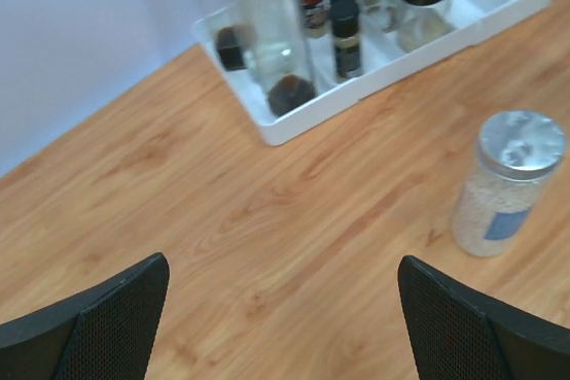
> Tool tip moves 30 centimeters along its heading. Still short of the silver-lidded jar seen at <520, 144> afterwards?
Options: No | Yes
No
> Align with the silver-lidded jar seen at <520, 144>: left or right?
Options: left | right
right
